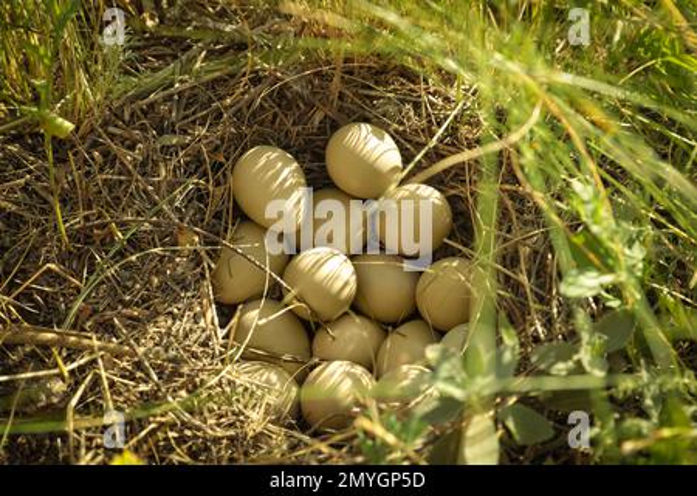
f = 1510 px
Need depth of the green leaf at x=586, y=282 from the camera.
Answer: 61.9 centimeters
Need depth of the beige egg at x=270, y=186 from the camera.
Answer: 75.6 centimeters
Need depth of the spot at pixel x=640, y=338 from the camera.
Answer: 67.6 centimeters
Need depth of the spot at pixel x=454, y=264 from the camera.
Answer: 74.2 centimeters
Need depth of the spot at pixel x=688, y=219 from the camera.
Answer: 71.6 centimeters
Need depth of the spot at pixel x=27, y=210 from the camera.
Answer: 74.6 centimeters
